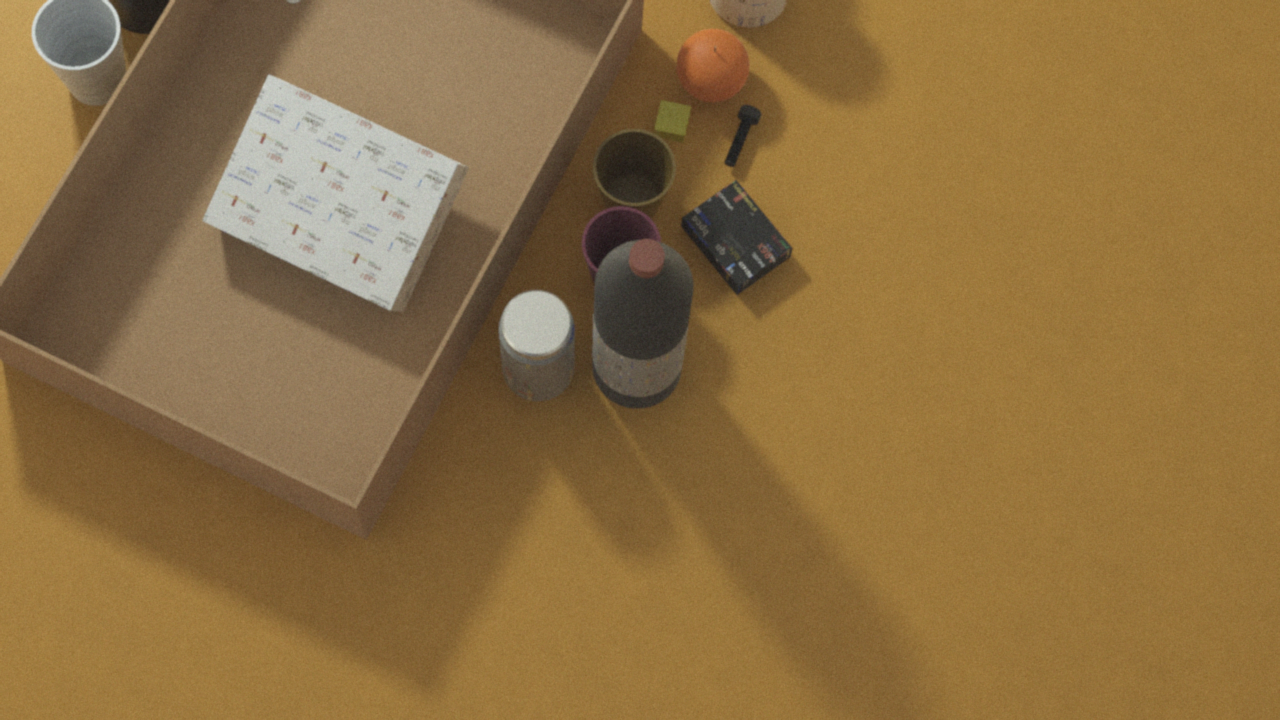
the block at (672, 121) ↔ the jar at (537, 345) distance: 1.1 ft.
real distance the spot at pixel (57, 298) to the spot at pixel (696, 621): 2.3 ft.
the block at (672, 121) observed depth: 8.0 ft.
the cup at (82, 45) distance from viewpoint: 8.0 ft.
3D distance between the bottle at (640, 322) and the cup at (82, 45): 2.3 ft.
